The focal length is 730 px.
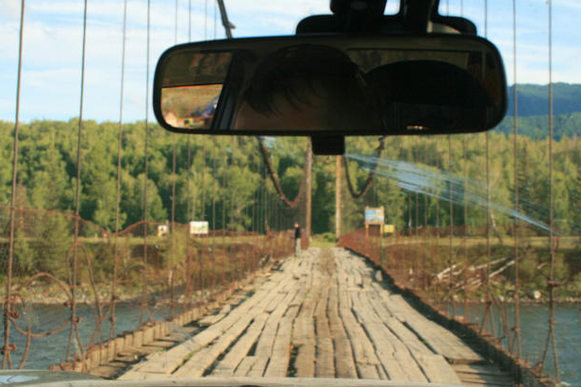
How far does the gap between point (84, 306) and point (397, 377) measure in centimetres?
430

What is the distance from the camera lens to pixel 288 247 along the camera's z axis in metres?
36.8

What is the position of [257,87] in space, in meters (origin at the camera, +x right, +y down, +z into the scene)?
(-0.07, -0.23, 1.57)

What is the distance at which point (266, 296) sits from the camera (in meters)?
12.8

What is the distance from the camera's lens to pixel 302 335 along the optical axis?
767cm

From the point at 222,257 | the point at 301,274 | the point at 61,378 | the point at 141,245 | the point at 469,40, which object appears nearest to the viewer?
the point at 469,40

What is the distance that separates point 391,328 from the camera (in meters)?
8.09

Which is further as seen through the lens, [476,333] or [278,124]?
[476,333]

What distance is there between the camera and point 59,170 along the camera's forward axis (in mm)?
12193

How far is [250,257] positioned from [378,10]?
1787 centimetres

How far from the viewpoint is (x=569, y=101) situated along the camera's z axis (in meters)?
7.64

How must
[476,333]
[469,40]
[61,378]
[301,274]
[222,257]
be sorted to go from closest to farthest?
[469,40] → [61,378] → [476,333] → [222,257] → [301,274]

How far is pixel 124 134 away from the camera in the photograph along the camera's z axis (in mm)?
13757

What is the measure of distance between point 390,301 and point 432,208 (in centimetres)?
915

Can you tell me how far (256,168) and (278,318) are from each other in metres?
20.0

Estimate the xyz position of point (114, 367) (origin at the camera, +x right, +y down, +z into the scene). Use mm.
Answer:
(-1237, 1224, 5091)

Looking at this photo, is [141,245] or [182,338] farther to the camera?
[141,245]

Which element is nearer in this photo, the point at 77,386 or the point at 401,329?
the point at 77,386

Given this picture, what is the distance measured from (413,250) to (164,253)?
5967 mm

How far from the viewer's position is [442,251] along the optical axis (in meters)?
17.2

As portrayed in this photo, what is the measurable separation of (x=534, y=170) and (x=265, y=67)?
11.7m

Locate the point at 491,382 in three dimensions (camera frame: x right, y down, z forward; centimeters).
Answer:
(140, 131, 502)

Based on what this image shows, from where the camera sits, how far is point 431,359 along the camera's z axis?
576 cm
